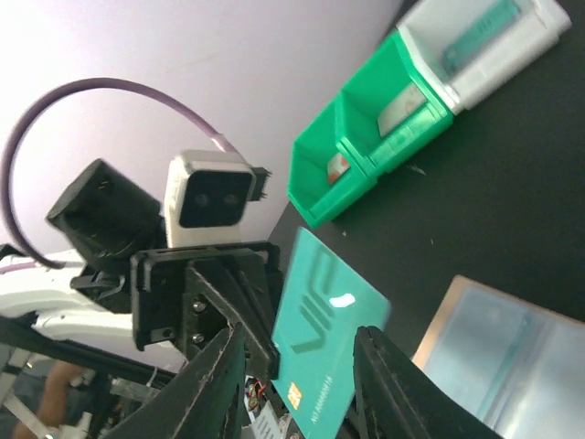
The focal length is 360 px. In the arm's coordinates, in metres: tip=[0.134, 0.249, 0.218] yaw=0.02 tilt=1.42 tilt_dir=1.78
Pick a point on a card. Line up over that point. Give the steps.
Card: pixel (324, 321)
Spot straight below the gripper: below the picture
Gap right in the picture: about -0.021 m
Gap up in the picture: about 0.031 m
Picture right, in the arm's axes = (cos(yaw), sin(yaw)) = (cos(0.02), sin(0.02)) = (1.000, 0.020)
Picture up, in the arm's axes = (-sin(yaw), cos(yaw)) = (-0.020, 1.000)
Move = gap right * picture right + gap up * picture up = -0.021 * (1.000, 0.020) + 0.031 * (-0.020, 1.000) = (-0.022, 0.031) m
New position = tip + move = (0.134, 0.249) + (-0.022, 0.031) = (0.112, 0.280) m
Distance to move = sqrt((-0.022)^2 + 0.031^2) = 0.038 m
Lined up before moving (within 0.02 m)? 0.038 >= 0.02, so no
